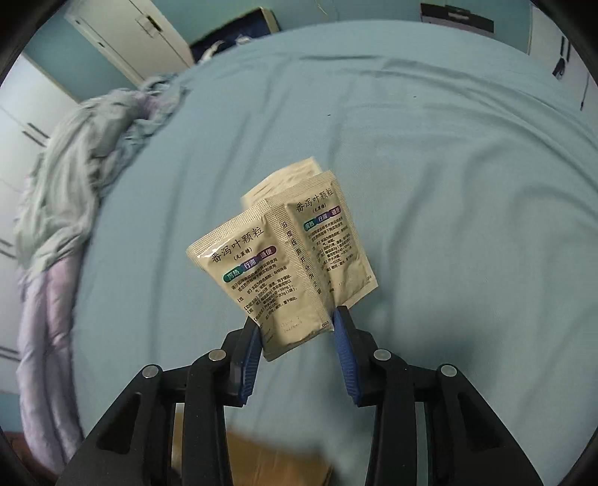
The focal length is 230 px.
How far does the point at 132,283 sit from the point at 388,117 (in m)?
0.283

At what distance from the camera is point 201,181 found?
193 mm

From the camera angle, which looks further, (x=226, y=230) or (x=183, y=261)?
(x=183, y=261)

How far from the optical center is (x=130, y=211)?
230mm

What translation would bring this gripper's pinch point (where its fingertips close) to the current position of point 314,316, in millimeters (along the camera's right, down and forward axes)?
(6, -9, -31)

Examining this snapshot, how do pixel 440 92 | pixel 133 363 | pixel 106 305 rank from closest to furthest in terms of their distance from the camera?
1. pixel 440 92
2. pixel 133 363
3. pixel 106 305

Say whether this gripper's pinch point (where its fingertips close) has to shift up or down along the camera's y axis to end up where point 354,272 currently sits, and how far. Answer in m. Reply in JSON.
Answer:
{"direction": "up", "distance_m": 0.028}

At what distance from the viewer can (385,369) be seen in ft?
0.212

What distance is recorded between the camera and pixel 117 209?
25.0 cm

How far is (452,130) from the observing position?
0.128 m

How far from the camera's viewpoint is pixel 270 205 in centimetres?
8.0

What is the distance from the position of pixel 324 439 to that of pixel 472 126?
24.5 cm

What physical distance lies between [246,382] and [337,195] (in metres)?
0.076

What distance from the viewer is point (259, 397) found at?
124 mm

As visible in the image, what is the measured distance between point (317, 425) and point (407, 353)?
6.7cm

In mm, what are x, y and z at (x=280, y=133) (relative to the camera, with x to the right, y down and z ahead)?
(-15, -103, 178)

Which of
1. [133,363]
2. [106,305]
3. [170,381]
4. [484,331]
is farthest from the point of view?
[106,305]

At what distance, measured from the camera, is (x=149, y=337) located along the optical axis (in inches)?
6.49

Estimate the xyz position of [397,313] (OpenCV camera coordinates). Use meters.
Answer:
(0.053, 0.032, 0.113)

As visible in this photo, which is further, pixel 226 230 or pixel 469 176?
pixel 469 176

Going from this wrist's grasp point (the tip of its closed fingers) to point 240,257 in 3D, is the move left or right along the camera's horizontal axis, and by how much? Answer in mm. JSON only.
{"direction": "left", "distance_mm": 22}

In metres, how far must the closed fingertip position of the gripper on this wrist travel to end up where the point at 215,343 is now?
0.065

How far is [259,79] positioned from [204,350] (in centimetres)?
29.9

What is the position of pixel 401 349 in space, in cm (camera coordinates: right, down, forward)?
(5.5, 5.1, 10.7)

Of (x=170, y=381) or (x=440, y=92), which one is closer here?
(x=170, y=381)

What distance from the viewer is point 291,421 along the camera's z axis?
11.3 centimetres
